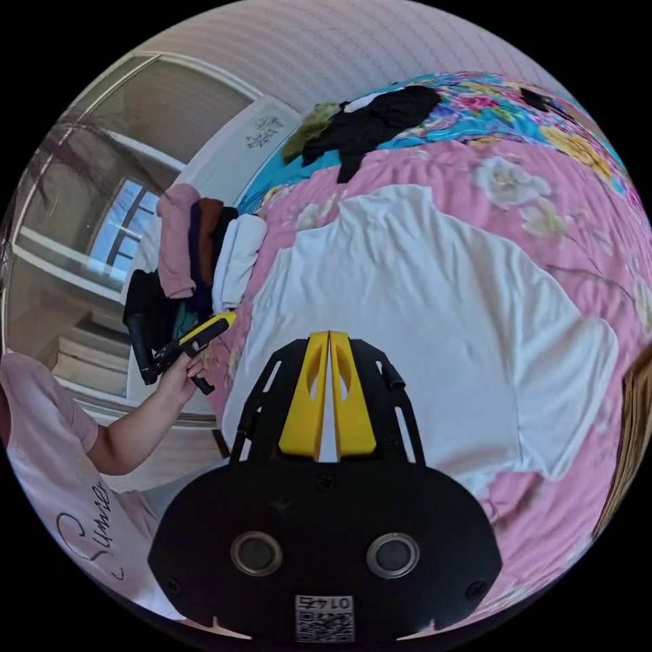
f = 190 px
**Question:** Is the spot at x=391, y=288 nearer the camera than the spot at x=490, y=344, or is it the reverse? Answer in a sentence.
**Answer:** I'd say the spot at x=490, y=344.

**Question:** In this photo, does the spot at x=458, y=398 lie less than 23 cm from the point the shot was taken from?
**Answer:** Yes

**Question:** Which is at a greater distance from the camera, the spot at x=399, y=355 or the spot at x=209, y=267? Answer in a sentence.
**Answer:** The spot at x=209, y=267, it's more distant.

**Question:** what is distance of the spot at x=483, y=254 to the camera
Answer in a sentence.
**Answer:** That's 14.8 cm.

**Question:** Report the depth value at the spot at x=197, y=422. Answer in a sentence.
**Answer:** It's about 136.5 cm away.

**Question:** Can you estimate how far the spot at x=209, y=267 is from the spot at x=490, y=344? Answer in a sentence.
**Answer:** My estimate is 54.9 cm.

**Question:** Measure the spot at x=391, y=288 to the spot at x=458, y=398, straight line. Tell me briefly.
**Answer:** Approximately 13.9 cm.

**Question:** dist the spot at x=399, y=355 to the spot at x=197, y=422? Tell me briefly.
**Answer:** roughly 187.5 cm

